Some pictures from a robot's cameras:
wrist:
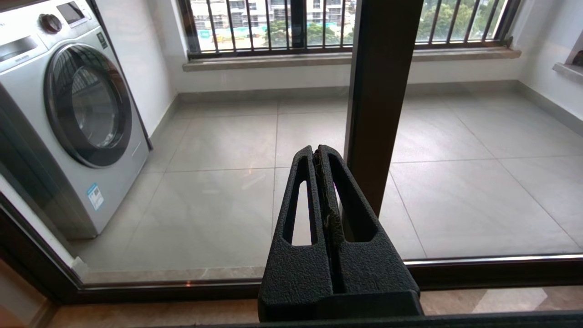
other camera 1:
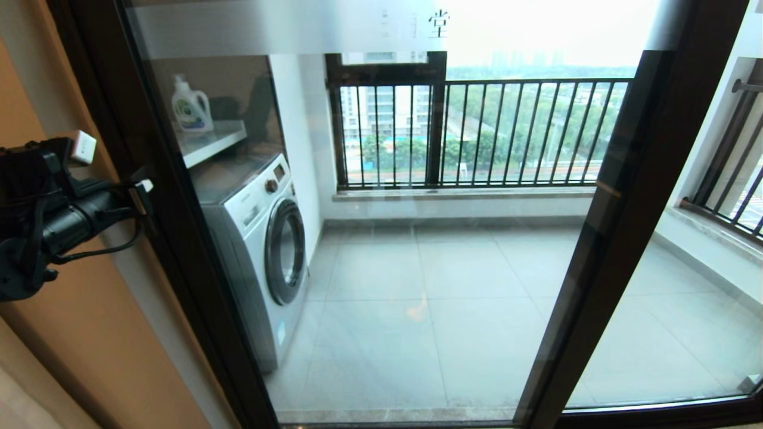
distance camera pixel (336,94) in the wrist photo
~213 centimetres
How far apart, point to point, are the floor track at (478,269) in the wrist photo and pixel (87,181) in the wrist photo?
~148 centimetres
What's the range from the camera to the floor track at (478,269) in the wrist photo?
~99 centimetres
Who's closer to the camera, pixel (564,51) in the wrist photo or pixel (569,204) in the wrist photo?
pixel (569,204) in the wrist photo
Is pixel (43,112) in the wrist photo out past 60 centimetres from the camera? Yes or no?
yes
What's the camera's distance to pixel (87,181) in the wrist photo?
~114 centimetres
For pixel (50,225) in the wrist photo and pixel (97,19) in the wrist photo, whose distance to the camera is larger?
pixel (97,19) in the wrist photo
